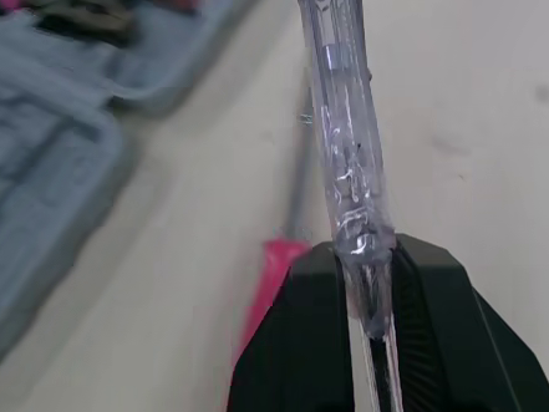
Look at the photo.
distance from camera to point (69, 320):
19.4 cm
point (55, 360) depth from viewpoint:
18.9 cm
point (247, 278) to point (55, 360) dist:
7.7 cm
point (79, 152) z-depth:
20.6 cm
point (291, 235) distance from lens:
19.8 cm
